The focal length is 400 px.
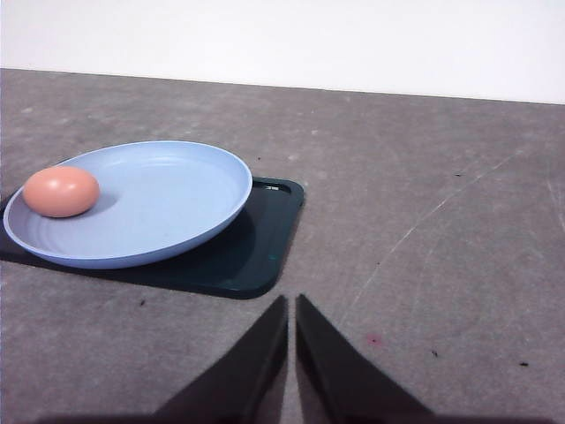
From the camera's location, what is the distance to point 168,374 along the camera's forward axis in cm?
23.2

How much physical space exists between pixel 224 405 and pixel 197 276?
0.770 ft

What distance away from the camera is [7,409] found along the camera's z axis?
212 millimetres

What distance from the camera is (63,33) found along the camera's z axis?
2.394ft

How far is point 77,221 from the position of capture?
0.343 metres

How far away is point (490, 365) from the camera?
0.795 feet

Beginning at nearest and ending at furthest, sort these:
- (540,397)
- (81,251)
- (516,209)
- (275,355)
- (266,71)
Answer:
(275,355)
(540,397)
(81,251)
(516,209)
(266,71)

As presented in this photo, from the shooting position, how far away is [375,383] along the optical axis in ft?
0.245

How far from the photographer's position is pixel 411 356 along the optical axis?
0.808 ft

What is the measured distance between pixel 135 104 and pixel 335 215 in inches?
16.06

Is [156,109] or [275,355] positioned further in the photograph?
[156,109]

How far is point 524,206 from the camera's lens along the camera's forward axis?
394mm

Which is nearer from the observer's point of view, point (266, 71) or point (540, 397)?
point (540, 397)

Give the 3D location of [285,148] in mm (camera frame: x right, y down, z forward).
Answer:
(-6, -77, 496)

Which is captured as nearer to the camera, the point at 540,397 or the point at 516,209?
the point at 540,397

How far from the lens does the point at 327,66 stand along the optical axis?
2.251ft

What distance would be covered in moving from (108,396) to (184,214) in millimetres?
165

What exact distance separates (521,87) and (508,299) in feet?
1.648

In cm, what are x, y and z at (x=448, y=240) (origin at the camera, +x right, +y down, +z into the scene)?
(13.7, 2.6, 34.5)

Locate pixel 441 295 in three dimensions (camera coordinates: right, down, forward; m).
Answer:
(0.110, 0.061, 0.290)

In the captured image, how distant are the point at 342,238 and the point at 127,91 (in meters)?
0.510

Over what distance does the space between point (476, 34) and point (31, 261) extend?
0.661m

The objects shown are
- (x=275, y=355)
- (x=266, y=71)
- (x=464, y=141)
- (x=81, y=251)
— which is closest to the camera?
(x=275, y=355)
